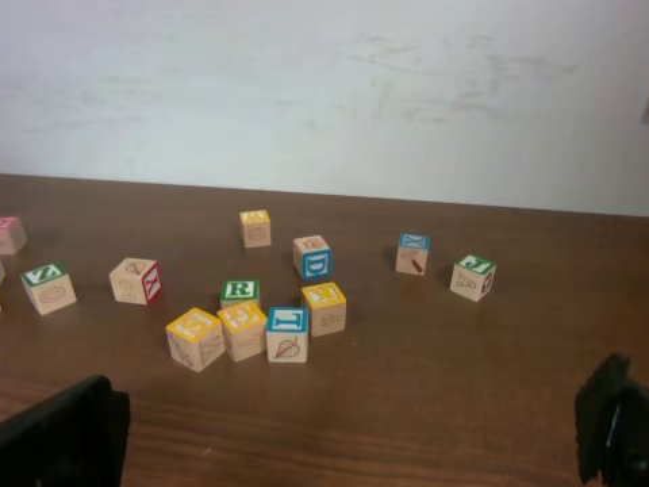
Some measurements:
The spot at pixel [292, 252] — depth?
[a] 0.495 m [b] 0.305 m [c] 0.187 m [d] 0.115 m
[a] 0.495 m
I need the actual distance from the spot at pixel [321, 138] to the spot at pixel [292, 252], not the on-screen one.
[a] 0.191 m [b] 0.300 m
[a] 0.191 m
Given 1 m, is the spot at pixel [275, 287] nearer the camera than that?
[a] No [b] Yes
[b] Yes
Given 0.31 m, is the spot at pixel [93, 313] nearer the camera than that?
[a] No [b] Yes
[a] No
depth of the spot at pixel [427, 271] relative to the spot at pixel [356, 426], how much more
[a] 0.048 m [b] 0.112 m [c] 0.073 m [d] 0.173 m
[d] 0.173 m
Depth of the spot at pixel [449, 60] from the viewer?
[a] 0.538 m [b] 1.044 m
[a] 0.538 m
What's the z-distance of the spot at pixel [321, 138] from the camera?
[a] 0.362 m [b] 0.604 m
[b] 0.604 m
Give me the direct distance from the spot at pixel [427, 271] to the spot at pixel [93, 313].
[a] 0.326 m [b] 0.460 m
[a] 0.326 m
